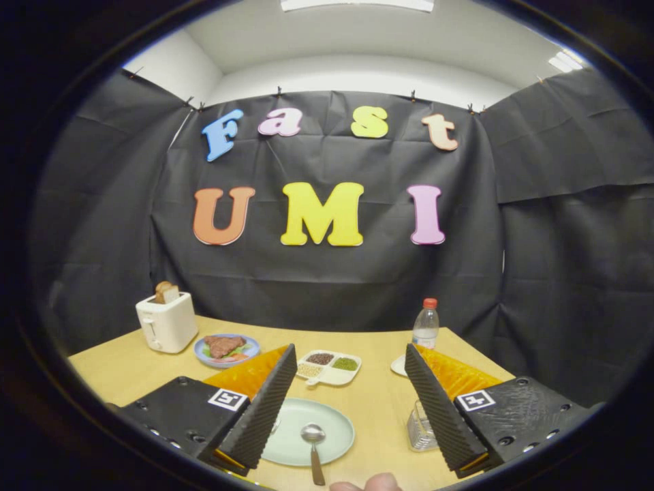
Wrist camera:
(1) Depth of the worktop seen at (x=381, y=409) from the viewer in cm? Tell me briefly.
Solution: Estimated at 30.4 centimeters.
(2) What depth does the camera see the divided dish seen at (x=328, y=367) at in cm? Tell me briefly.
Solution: About 48.0 centimeters from the camera.
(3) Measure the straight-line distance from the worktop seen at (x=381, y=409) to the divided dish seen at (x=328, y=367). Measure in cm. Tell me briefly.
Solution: Around 20.2 centimeters.
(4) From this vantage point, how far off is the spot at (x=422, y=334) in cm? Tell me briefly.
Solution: Approximately 44.2 centimeters.
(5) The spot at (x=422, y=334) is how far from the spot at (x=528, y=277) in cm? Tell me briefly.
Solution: Just about 66.8 centimeters.
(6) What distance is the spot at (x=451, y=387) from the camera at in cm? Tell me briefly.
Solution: 7.0 centimeters, roughly.
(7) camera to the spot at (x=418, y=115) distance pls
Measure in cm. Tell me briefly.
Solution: Depth: 95.0 centimeters.
